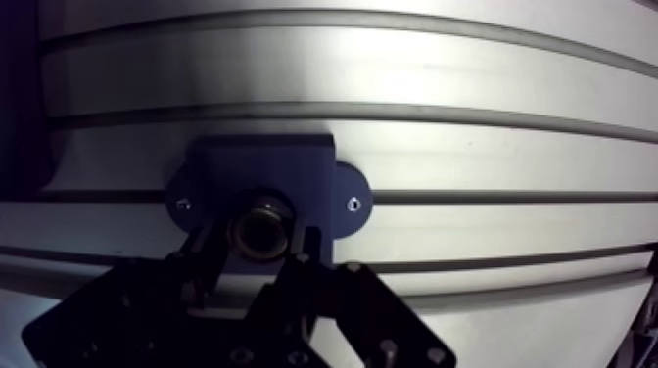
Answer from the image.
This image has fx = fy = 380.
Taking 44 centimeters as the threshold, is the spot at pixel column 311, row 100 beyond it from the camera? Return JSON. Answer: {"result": false}
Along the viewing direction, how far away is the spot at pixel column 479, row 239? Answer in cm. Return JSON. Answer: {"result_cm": 23.0}
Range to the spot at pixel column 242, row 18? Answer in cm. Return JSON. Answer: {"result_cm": 17.8}
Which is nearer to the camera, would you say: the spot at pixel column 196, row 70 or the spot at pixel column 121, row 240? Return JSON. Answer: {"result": "spot at pixel column 196, row 70"}
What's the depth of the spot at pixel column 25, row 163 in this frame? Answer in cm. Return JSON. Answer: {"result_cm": 17.5}
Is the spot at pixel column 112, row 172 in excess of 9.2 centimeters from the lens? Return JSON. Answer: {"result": true}
